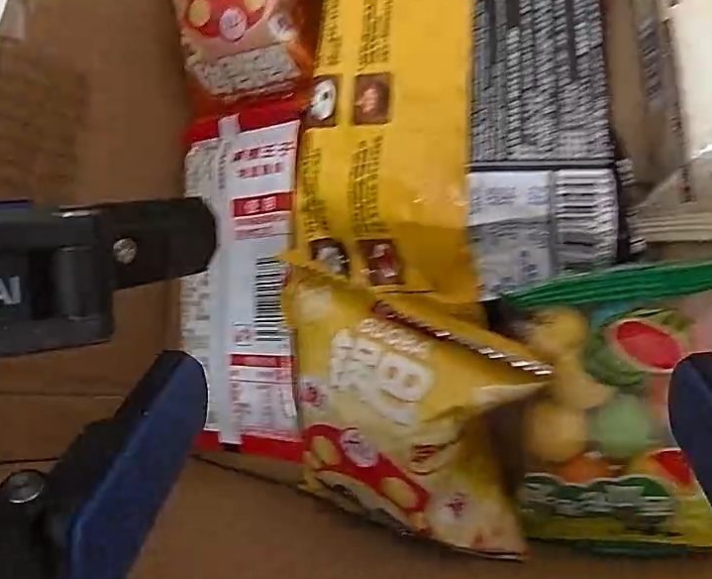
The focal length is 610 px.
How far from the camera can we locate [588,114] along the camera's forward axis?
6.17 inches

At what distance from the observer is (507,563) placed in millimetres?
165

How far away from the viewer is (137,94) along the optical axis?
0.782ft

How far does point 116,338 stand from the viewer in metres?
0.244

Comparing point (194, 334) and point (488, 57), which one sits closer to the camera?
point (488, 57)

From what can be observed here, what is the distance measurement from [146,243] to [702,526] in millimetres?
158

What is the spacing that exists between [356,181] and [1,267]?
12.1cm

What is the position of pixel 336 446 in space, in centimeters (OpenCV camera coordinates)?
(-0.6, 4.4, 16.7)

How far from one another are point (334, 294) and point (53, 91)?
139 millimetres

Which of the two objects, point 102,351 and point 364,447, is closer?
point 364,447

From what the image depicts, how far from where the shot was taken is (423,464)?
0.152 m

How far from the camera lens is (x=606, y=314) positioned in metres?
0.150

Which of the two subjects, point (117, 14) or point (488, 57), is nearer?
point (488, 57)

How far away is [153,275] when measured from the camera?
132 mm

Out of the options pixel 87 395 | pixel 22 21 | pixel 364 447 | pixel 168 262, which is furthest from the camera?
pixel 87 395

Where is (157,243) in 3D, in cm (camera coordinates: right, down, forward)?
(-4.3, -0.9, 12.8)

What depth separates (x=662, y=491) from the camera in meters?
0.138

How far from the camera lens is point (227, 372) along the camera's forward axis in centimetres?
23.3

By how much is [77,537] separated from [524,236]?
13.7 centimetres

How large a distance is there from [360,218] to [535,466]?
0.290ft

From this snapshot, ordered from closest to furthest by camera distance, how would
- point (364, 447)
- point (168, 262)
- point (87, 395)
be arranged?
1. point (168, 262)
2. point (364, 447)
3. point (87, 395)

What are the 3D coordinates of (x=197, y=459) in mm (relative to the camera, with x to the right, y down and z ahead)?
(-67, 72, 245)

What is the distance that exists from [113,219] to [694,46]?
154mm
